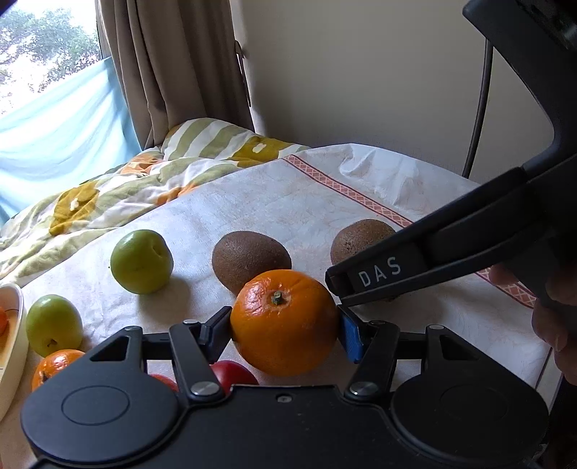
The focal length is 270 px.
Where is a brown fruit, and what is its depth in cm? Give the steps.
Location: (243, 254)
Edges: (214, 272), (278, 241)
Span in pixels = √((278 - 214)² + (272 - 241)²) = 71 px
Physical span ≈ 5.2 cm
Distance from the camera = focal length · physical span / span in pixels = 270 · 5.2 / 71 = 19.8 cm
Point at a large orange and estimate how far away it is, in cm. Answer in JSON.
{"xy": [283, 316], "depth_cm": 11.6}
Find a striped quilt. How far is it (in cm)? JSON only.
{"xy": [203, 150], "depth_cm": 95.8}
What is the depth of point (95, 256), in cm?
25.9
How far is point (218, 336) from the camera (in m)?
0.112
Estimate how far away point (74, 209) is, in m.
0.712
